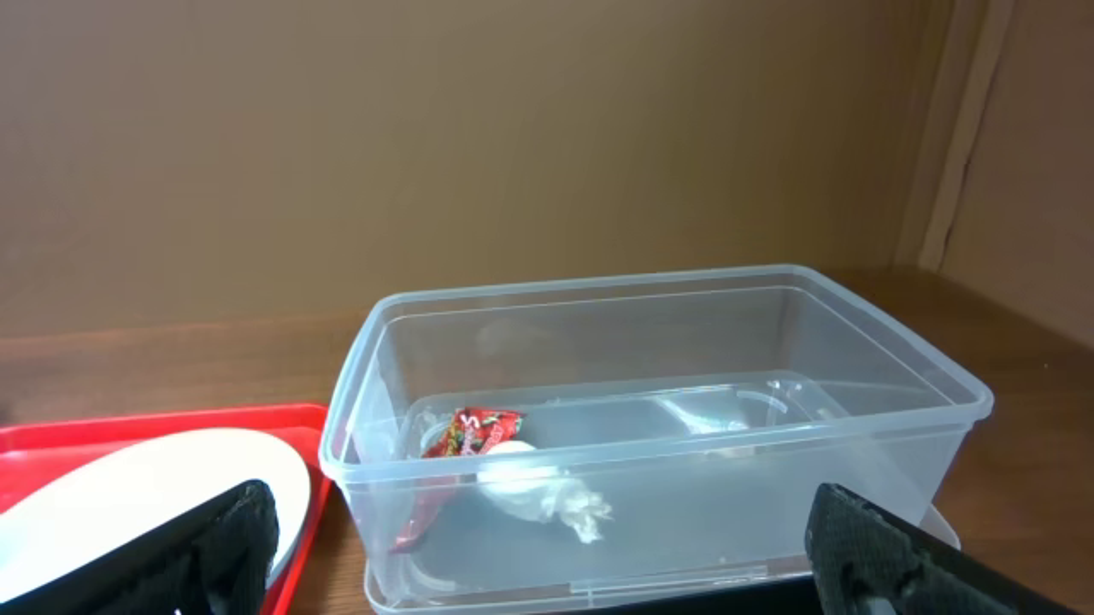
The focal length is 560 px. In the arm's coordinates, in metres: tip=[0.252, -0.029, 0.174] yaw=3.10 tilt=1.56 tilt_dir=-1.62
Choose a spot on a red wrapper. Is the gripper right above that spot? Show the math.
Red wrapper: at (481, 427)
Spot straight below the gripper: below the picture
Gap right in the picture ≈ -0.049 m
Gap up in the picture ≈ 0.245 m
Picture right, in the arm's axes = (cos(yaw), sin(yaw)) = (cos(3.10), sin(3.10)) = (-0.999, 0.042)
Picture up, in the arm's axes = (-sin(yaw), cos(yaw)) = (-0.042, -0.999)
Move = gap right · picture right + gap up · picture up = -0.049 · (-0.999, 0.042) + 0.245 · (-0.042, -0.999) = (0.039, -0.247) m
Target = tip + move = (0.252, -0.029) + (0.039, -0.247) = (0.291, -0.276) m
Distance to move = √(0.039² + (-0.247)²) = 0.250 m
Lined up (within 0.02 m)? 0.250 ≥ 0.02, so no
